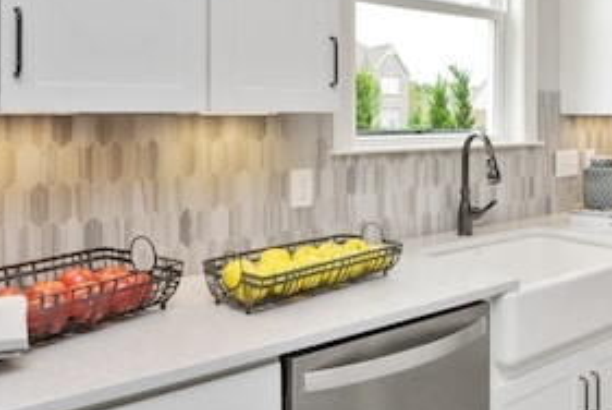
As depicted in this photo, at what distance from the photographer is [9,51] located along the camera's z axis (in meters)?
1.50

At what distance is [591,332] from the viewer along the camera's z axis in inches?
83.1

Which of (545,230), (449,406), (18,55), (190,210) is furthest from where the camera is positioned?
(545,230)

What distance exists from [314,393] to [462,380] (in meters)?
0.45

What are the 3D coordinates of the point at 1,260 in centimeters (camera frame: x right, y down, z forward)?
(-69, 12, 186)

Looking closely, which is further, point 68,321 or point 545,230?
point 545,230

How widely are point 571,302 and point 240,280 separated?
97 cm

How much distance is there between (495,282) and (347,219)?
68cm

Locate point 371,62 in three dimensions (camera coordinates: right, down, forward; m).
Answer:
(0.23, -0.51, 2.52)

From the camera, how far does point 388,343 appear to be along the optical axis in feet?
5.43

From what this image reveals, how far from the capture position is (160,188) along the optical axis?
206 centimetres

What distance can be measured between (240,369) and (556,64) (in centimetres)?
210

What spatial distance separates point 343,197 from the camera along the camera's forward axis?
7.92ft

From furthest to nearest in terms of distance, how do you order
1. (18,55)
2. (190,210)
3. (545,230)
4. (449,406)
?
(545,230), (190,210), (449,406), (18,55)

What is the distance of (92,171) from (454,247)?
1.18 m

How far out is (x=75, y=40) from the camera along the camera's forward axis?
5.12 feet

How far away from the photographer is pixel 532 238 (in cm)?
270

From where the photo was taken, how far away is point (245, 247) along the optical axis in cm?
220

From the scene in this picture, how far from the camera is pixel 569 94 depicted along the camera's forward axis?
2948 mm

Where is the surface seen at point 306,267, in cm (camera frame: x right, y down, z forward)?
(1, 14, 177)

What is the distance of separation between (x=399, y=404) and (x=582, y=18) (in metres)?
1.94

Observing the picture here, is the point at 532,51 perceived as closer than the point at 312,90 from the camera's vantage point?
No

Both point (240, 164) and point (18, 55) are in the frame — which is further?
point (240, 164)
